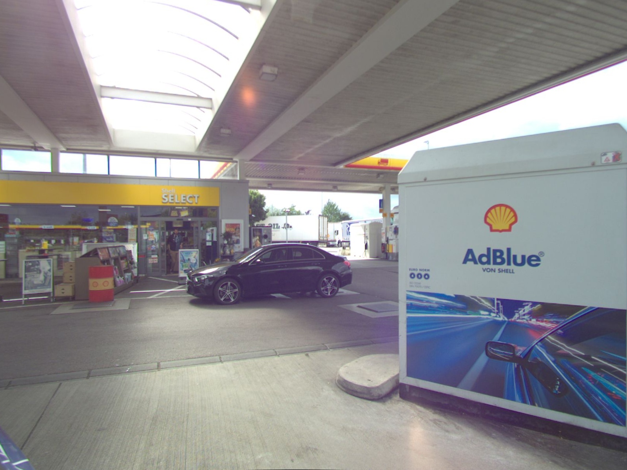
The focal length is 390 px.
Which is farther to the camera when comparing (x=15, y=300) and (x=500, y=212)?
(x=15, y=300)

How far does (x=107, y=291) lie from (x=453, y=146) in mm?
9261

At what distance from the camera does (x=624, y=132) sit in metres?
2.78

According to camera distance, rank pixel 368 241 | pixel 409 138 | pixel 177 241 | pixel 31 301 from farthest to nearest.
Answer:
pixel 368 241 > pixel 177 241 > pixel 31 301 > pixel 409 138

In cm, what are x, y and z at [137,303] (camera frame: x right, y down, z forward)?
(-443, 169, 972)

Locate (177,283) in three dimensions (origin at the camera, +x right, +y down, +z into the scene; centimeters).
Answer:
(-488, 170, 1385)

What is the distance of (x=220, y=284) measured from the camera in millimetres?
9330

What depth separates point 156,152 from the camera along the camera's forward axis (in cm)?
1586

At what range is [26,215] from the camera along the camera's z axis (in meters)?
18.3

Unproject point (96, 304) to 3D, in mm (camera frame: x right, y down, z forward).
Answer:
(-5382, 1666, 9513)

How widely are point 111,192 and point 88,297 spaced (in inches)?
263

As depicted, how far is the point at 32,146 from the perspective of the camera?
556 inches

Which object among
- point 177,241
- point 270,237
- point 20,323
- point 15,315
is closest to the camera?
point 20,323

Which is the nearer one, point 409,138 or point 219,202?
point 409,138

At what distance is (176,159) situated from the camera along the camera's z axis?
54.1 ft

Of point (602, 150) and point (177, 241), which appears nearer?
point (602, 150)

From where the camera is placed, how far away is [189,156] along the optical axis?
658 inches

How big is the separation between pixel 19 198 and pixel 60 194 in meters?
1.34

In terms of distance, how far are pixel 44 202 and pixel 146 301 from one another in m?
7.52

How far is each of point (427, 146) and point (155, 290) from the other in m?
10.7

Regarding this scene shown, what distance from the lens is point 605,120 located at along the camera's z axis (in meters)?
2.87

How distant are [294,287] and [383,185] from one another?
1745cm

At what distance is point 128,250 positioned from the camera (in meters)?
14.6
